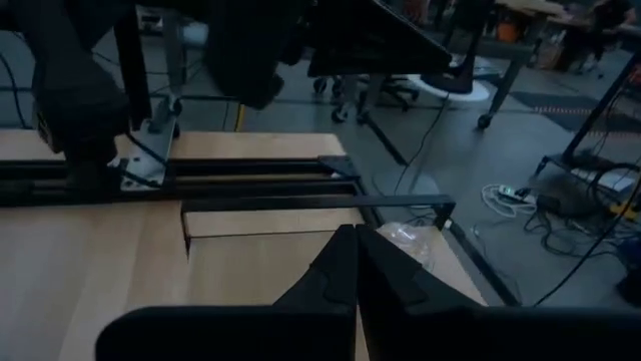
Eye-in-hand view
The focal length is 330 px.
### What is the true 3D distance from pixel column 578, row 92 to pixel column 590, row 210?
about 3.05 m

### how far between pixel column 302, row 166 and pixel column 489, row 280
about 1.30 m

### Pixel column 578, row 92 or pixel column 489, row 280: which one is farther away from the camera?
pixel column 578, row 92

### Depth of pixel column 610, row 67 minus depth of pixel column 454, row 190?
about 2.43 m

